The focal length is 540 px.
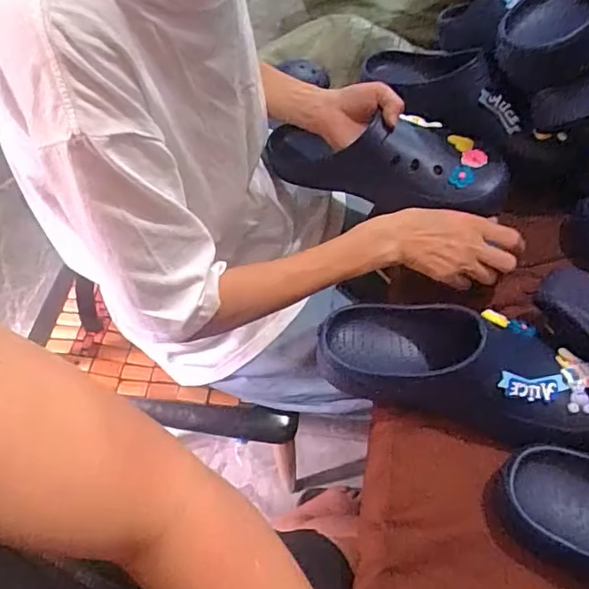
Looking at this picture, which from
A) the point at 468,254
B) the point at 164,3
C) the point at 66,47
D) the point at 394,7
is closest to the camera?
the point at 66,47

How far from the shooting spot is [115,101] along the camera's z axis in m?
0.37

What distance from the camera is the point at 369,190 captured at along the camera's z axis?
64.1 cm

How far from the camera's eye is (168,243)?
0.46 m

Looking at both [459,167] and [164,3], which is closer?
[164,3]

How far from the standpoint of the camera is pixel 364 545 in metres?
0.46

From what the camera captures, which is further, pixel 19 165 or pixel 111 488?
pixel 19 165

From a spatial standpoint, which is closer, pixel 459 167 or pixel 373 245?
pixel 373 245

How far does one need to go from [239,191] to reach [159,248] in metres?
0.17

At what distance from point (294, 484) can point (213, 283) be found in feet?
2.36

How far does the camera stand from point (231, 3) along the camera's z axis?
508 mm

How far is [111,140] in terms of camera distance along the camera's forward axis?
373 millimetres

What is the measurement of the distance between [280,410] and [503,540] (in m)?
0.34

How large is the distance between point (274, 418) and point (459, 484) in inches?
12.21

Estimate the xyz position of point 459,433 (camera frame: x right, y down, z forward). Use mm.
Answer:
(152, 127, 490)

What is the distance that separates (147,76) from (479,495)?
0.44 meters

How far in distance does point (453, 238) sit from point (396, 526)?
0.27 metres

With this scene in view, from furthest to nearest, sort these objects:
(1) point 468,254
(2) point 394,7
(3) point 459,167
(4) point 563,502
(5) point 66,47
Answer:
(2) point 394,7
(3) point 459,167
(1) point 468,254
(4) point 563,502
(5) point 66,47

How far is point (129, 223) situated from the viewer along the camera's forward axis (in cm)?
42.5

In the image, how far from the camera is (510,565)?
44.4 centimetres

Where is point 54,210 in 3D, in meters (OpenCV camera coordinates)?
(-0.251, -0.088, 0.559)

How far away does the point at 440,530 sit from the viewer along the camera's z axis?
457mm

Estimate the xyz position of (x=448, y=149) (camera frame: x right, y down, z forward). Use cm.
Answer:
(17.3, -16.3, 60.2)
